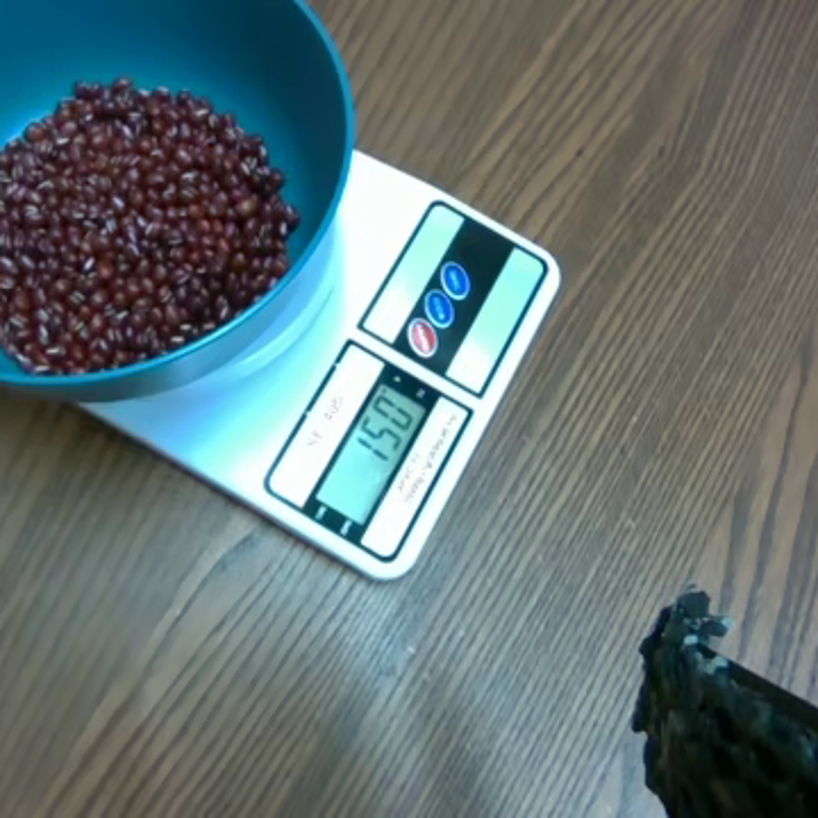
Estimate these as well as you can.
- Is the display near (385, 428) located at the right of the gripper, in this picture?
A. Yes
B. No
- A. Yes
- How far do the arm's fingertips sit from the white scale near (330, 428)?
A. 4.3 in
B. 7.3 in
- B. 7.3 in
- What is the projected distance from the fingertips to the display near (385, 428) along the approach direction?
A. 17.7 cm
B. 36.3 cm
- A. 17.7 cm
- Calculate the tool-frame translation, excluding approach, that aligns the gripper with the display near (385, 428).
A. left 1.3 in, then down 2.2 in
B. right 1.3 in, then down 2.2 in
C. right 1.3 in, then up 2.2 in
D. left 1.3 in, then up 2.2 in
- B. right 1.3 in, then down 2.2 in
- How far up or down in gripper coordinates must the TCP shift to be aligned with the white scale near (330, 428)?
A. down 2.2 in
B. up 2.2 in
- A. down 2.2 in
